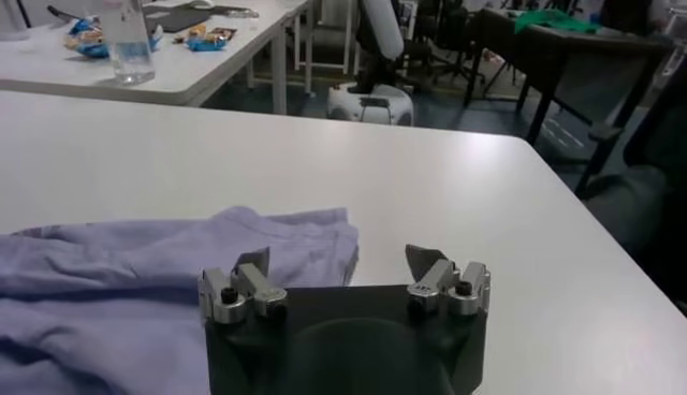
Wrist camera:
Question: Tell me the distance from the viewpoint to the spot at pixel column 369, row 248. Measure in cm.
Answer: Estimated at 33.5 cm.

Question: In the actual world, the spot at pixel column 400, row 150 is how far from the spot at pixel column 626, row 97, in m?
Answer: Best guess: 2.194 m.

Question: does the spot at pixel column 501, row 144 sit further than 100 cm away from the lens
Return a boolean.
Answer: False

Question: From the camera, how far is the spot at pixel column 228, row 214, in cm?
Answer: 35.6 cm or so.

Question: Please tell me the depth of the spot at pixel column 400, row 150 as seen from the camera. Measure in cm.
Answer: Roughly 50.8 cm from the viewpoint.

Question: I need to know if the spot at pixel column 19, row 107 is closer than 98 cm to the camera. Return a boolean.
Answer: True

